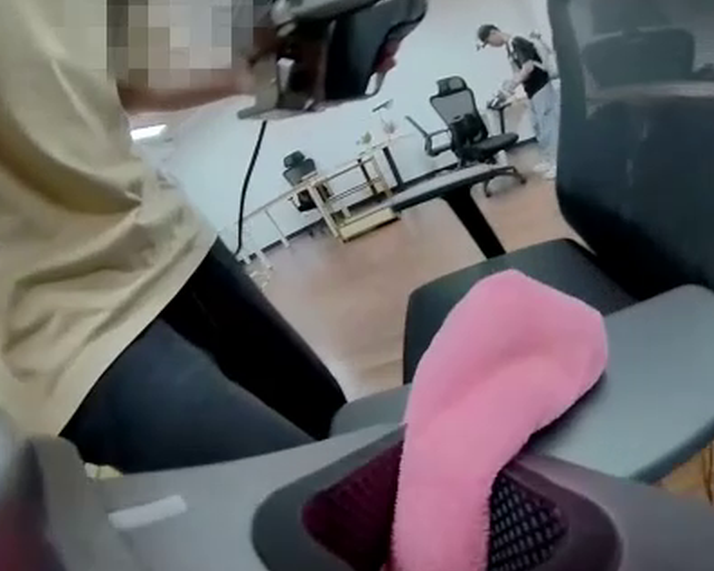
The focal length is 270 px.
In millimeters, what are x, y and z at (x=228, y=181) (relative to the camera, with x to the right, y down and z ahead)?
(-2131, -1646, 4373)

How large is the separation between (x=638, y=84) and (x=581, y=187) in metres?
0.21

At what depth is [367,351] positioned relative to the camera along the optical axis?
1301 millimetres

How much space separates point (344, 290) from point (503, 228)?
119.0cm

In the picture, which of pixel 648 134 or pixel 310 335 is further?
pixel 310 335

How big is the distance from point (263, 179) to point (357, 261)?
2827 mm

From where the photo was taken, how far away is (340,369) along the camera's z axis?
130.1cm

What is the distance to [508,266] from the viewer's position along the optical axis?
1.697ft

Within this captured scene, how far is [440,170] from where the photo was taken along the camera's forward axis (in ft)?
12.45

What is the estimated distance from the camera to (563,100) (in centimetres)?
35.9

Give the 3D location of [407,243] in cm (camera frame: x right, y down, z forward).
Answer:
(39.2, -34.3, 214.4)

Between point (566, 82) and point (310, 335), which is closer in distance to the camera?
point (566, 82)

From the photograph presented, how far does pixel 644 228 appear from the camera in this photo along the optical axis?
21.9cm

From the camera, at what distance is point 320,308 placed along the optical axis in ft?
6.43

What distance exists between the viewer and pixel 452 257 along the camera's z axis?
63.23 inches

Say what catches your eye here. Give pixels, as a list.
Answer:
- cloth (496, 385)

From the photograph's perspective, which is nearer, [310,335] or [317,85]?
[317,85]

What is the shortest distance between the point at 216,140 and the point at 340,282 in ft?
12.04
